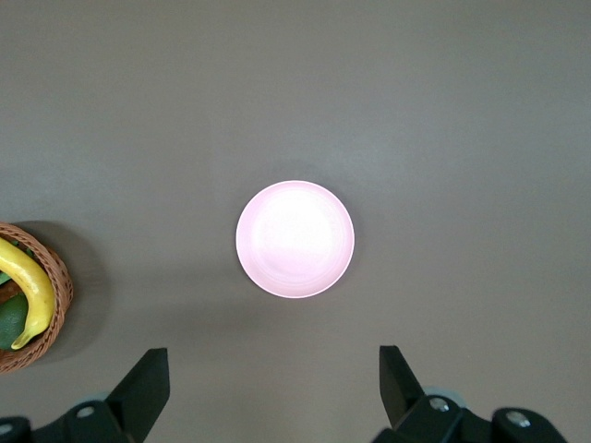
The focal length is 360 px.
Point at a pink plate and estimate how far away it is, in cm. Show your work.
Location: (294, 238)
Opposite edges: (235, 239), (355, 239)
Apparent size = 355 - 235 = 120 px
Real size ≈ 19.9 cm
Depth = focal length · real size / apparent size = 360 · 19.9 / 120 = 59.7 cm
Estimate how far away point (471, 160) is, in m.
0.615
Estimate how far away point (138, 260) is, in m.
0.621
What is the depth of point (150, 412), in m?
0.131
